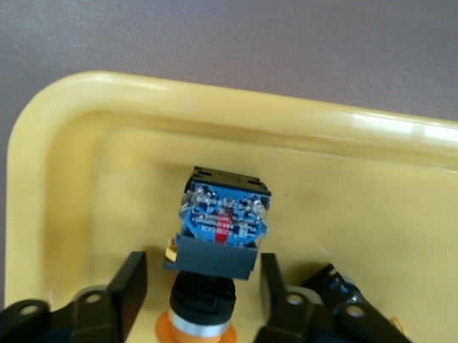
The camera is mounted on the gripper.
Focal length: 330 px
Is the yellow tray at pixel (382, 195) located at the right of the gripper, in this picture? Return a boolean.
true
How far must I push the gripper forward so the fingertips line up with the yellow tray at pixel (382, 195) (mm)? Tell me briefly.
Around 8mm to go.
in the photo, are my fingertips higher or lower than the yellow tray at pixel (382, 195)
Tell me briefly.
In the photo, the fingertips appear lower than the yellow tray at pixel (382, 195).
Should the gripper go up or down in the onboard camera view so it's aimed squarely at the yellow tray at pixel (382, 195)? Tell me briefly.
Move the hand up.
